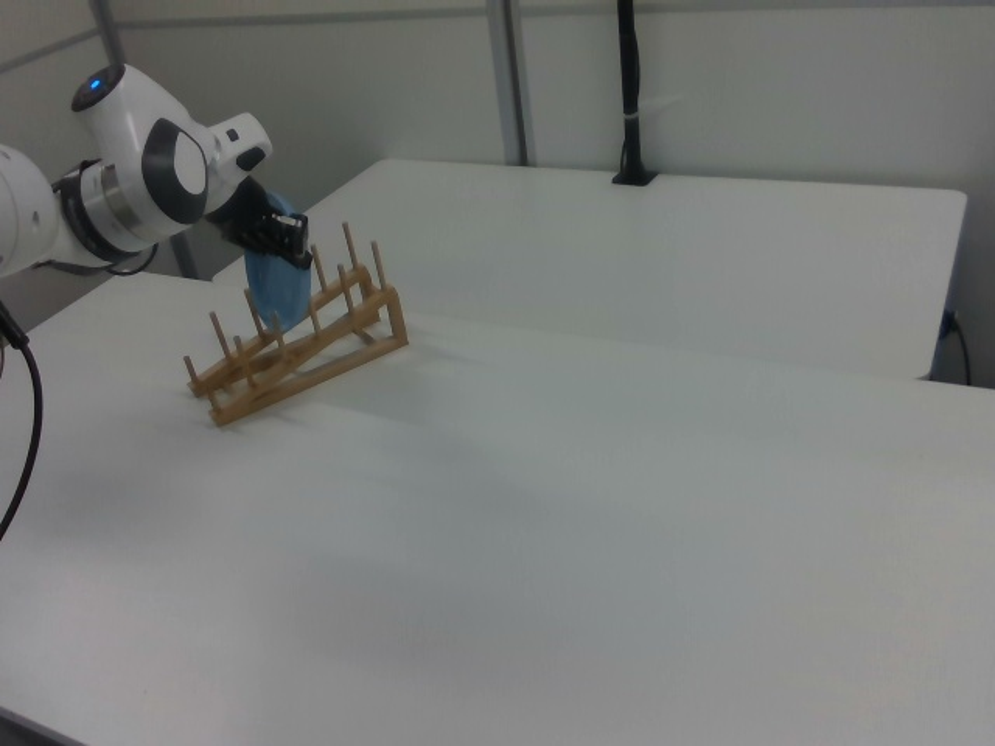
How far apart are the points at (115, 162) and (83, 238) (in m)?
0.086
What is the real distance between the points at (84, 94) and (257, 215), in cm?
23.1
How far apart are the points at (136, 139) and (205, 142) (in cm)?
10.9
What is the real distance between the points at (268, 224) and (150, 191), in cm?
22.6
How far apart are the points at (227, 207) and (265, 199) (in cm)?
5.4
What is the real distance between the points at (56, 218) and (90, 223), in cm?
18.8
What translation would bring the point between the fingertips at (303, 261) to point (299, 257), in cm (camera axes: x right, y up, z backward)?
-0.1, 0.3, 2.7
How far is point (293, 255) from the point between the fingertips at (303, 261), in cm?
3.6
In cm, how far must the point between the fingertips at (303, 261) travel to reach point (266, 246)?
6.7
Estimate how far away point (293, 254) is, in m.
1.206
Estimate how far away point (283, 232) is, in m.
1.188
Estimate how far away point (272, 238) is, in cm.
116.8
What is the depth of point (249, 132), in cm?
106.6
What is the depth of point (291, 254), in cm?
120.6
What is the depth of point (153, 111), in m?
0.966
